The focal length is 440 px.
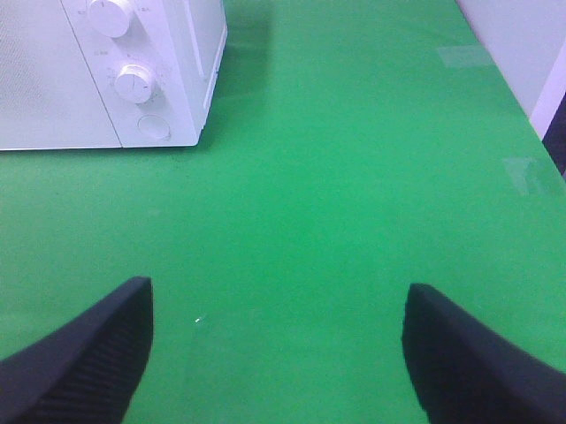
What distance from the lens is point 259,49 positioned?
2.251 ft

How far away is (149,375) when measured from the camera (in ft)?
1.165

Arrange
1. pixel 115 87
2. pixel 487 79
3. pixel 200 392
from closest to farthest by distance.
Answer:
pixel 200 392 < pixel 115 87 < pixel 487 79

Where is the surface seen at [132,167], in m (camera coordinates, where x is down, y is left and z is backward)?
(-0.034, 0.179, -0.526)

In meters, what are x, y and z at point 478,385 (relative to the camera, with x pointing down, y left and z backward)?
(0.038, -0.039, -0.090)

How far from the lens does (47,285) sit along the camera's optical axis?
1.386ft

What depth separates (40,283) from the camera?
42.4 cm

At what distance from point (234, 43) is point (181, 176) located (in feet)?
0.970

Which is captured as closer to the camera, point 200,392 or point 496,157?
point 200,392

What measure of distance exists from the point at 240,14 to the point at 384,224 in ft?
1.665

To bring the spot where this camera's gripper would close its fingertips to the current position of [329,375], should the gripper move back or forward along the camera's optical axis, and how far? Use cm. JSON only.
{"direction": "forward", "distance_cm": 22.3}

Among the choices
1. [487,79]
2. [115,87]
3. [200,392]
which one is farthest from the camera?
[487,79]

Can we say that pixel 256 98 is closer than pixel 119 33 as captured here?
No

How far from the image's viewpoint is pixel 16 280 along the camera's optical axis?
43.0cm

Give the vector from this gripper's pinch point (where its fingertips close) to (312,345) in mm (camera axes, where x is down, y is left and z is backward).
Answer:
(90, -23, -240)

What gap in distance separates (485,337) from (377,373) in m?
0.270

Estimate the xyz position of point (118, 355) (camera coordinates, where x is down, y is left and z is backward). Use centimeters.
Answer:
(3.2, 3.3, -8.9)

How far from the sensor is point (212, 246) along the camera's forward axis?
43.6cm

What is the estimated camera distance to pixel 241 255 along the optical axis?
1.399ft

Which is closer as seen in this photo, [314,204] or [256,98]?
[314,204]

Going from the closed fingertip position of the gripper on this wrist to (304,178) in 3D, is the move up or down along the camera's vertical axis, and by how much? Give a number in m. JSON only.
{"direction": "up", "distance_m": 0.051}

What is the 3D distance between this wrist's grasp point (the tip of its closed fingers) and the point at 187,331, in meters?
0.283

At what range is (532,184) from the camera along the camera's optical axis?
462 millimetres

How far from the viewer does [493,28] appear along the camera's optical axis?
0.628m

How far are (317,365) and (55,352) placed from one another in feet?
0.991

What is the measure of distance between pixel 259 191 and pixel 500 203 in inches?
9.71

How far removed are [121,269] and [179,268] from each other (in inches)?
2.23
